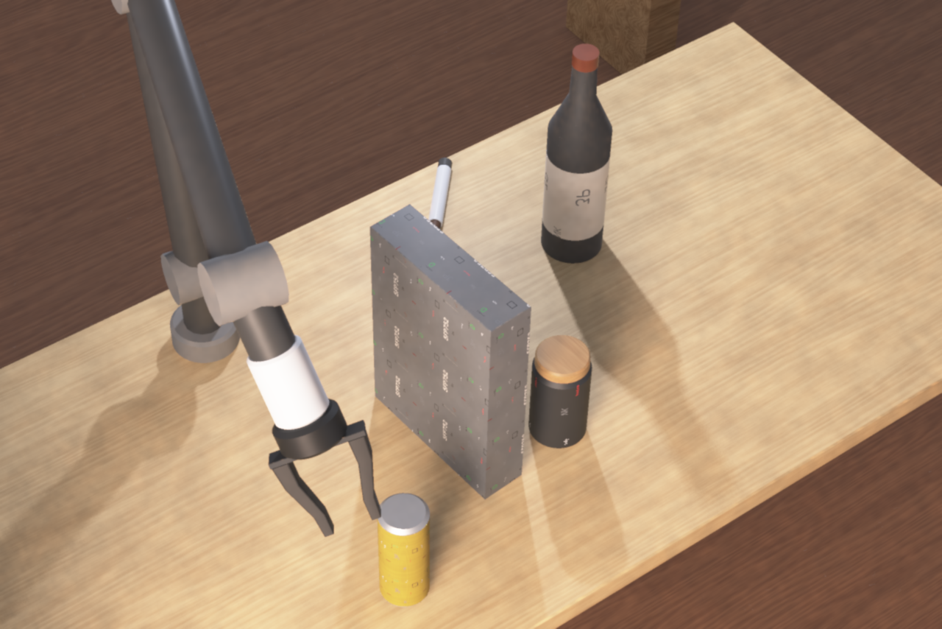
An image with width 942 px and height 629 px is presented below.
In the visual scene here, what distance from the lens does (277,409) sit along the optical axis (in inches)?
71.14

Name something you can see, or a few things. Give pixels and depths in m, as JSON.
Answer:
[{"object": "box", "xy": [449, 349], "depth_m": 2.023}, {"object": "marker", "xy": [440, 191], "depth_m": 2.438}]

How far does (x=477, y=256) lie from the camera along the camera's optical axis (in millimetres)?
2387

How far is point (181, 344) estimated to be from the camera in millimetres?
2244

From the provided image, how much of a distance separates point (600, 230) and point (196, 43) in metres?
1.488

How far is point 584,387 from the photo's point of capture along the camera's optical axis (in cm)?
211.6

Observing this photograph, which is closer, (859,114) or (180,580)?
(180,580)

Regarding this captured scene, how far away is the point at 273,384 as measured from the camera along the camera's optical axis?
1.792 meters

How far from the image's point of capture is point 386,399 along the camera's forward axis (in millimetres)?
2209

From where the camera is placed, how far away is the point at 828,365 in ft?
7.464

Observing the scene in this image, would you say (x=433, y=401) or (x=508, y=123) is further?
(x=508, y=123)

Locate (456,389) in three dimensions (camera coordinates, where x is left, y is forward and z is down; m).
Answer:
(0.015, 2.056, 0.080)

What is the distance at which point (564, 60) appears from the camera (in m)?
3.614

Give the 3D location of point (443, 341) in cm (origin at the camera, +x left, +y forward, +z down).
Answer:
(2.9, 202.5, 2.8)

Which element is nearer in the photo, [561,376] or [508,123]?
[561,376]

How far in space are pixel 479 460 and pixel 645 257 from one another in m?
0.427

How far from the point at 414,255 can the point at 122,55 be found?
1755 millimetres

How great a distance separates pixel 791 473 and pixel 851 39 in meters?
1.691
